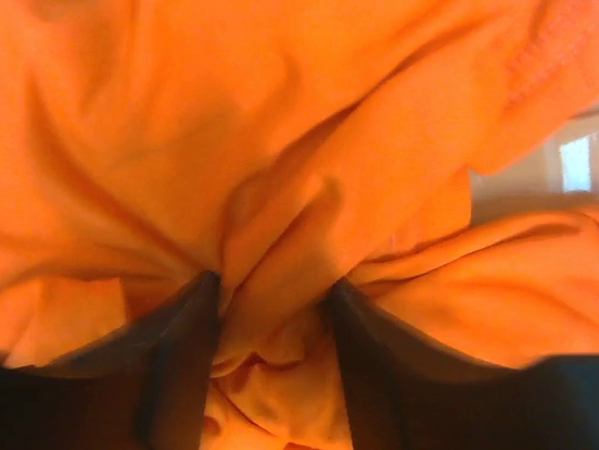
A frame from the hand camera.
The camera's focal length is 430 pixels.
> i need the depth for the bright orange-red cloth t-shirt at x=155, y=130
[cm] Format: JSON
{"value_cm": 12.3}
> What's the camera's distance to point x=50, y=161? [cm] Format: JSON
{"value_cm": 11.8}
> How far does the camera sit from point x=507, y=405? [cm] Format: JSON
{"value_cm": 4.2}
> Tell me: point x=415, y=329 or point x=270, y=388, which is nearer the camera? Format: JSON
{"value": "point x=415, y=329"}
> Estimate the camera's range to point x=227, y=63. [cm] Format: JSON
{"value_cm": 12.1}
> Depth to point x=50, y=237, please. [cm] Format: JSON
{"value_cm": 12.5}
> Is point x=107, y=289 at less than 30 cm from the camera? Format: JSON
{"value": true}
